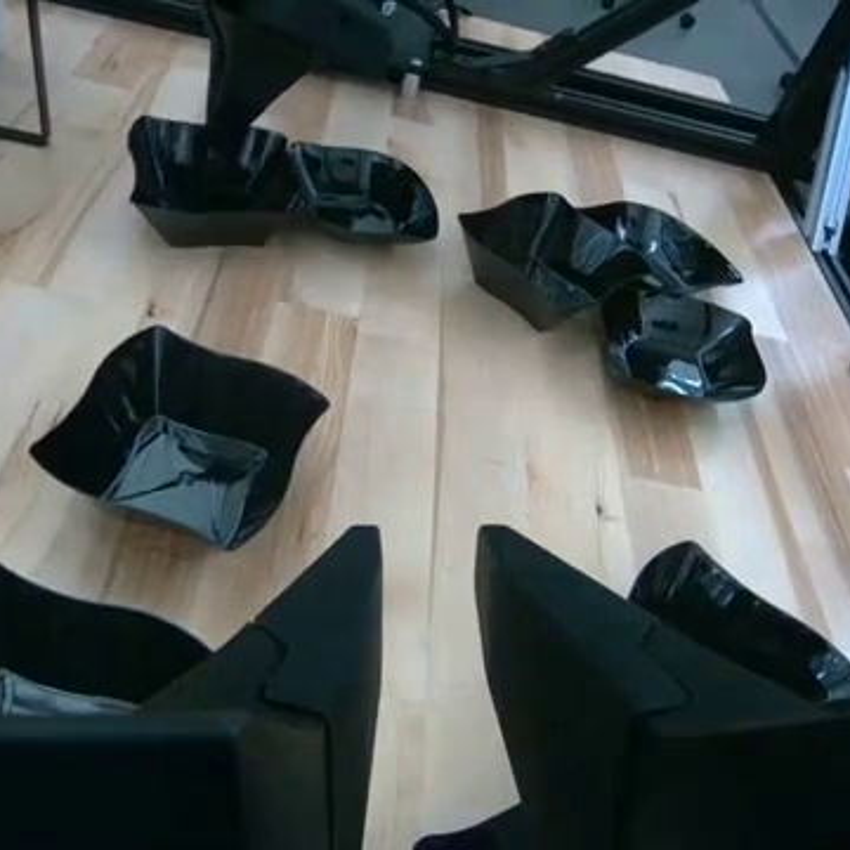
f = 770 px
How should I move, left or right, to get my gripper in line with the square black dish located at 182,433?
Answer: left
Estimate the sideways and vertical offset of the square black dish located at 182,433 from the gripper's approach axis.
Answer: left: 89 mm and down: 58 mm
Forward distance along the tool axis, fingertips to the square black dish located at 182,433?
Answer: 214 mm
